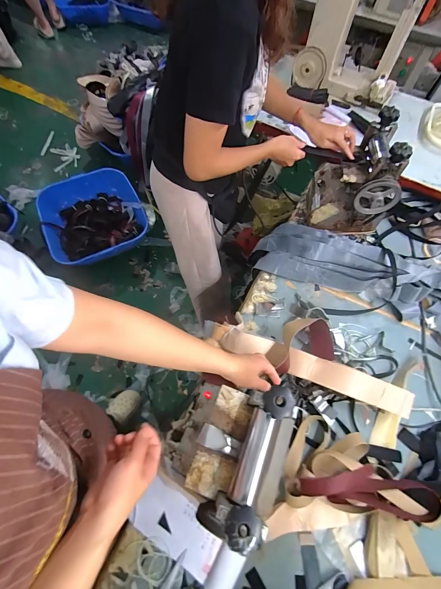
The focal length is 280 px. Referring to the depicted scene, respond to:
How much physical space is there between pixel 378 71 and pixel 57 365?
1.682 m

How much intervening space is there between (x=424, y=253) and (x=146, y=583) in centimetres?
102.5

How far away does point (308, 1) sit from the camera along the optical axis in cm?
130.1

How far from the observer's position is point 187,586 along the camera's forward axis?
0.525 m

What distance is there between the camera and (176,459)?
52.3 centimetres

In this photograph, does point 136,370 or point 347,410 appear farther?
point 136,370

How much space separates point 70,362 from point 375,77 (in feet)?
5.354

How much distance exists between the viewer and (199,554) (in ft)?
1.766

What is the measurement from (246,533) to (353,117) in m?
1.227

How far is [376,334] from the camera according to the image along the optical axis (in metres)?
0.730

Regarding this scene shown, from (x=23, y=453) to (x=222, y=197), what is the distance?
0.728 m

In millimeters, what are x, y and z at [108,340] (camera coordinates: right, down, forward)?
(-149, 60, 375)

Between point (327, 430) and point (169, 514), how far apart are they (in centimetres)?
37.1

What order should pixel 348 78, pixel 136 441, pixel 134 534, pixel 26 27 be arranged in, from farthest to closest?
pixel 26 27
pixel 348 78
pixel 134 534
pixel 136 441

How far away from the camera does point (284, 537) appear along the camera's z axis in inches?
21.78

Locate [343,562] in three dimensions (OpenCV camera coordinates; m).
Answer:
(0.231, 0.503, 0.537)

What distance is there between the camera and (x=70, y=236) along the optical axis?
4.809 ft

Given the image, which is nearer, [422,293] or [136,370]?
[422,293]

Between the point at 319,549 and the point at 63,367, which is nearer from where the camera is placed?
the point at 319,549

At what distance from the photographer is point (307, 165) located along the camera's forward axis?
1854 millimetres

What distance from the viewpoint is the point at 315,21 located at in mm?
890

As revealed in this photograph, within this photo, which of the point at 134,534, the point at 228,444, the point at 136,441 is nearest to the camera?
the point at 136,441

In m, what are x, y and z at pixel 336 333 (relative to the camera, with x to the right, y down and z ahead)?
(0.294, 0.097, 0.717)
